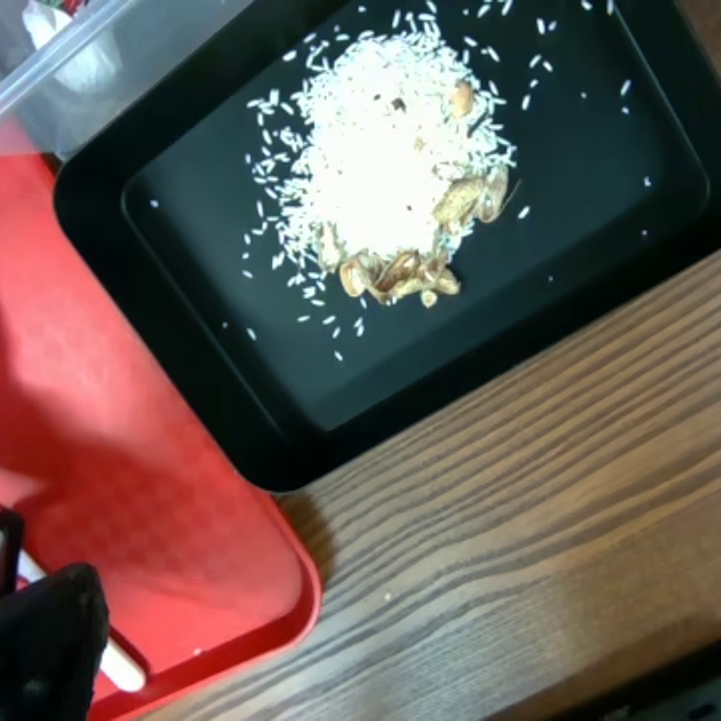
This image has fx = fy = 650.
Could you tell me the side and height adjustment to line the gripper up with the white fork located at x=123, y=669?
left: 0.188 meters / down: 0.279 meters
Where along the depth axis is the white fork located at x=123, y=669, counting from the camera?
0.410 meters
